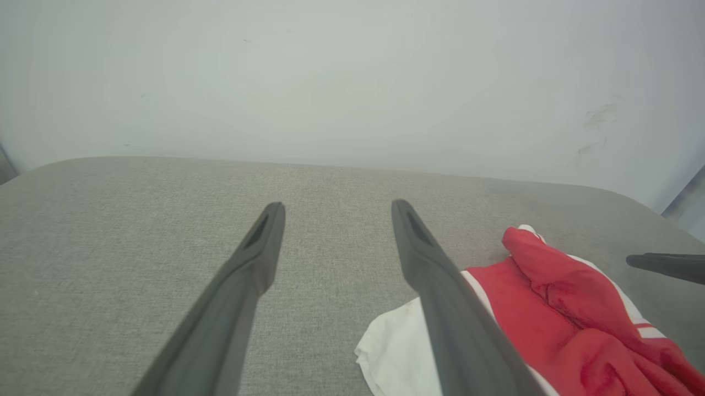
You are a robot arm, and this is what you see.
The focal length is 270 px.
<question>How much further from the lens than the cushion at pixel (x=110, y=220) is the pale wall at pixel (x=352, y=82), in inches? Format: JSON</question>
<answer>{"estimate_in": 10.8}</answer>
<question>how far behind pixel (x=579, y=357), depth-wise, is the shirt at pixel (x=556, y=308), in inches? Format: JSON</question>
<answer>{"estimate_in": 2.3}</answer>
<question>camera to pixel (x=509, y=295) distance pls
Answer in inches. Format: JSON</question>
<answer>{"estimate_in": 9.7}</answer>
